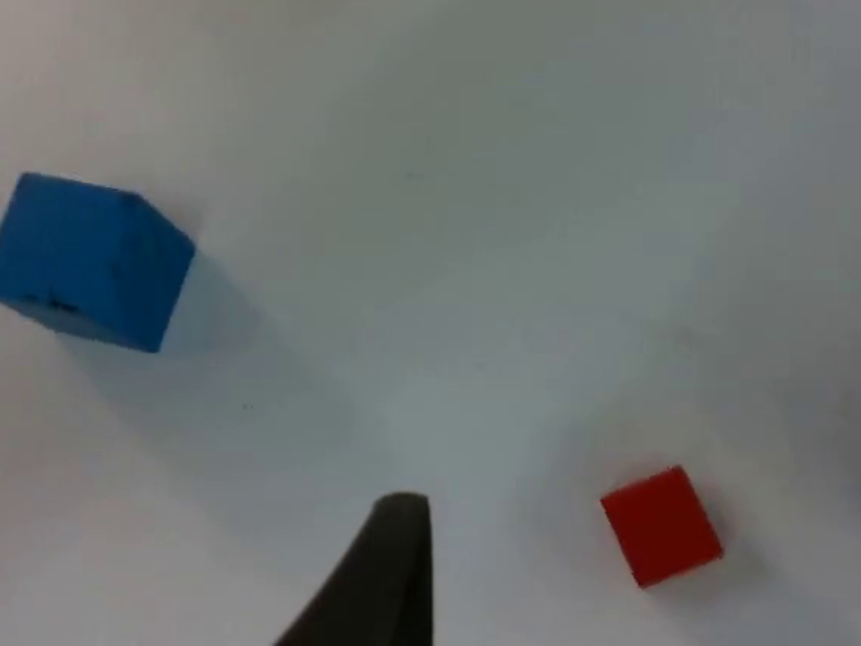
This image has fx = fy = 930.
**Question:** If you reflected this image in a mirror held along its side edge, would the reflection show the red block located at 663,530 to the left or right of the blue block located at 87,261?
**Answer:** left

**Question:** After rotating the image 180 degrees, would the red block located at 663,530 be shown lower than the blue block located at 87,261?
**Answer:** no

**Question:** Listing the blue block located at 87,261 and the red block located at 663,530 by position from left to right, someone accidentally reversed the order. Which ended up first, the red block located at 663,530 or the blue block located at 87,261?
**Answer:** the red block

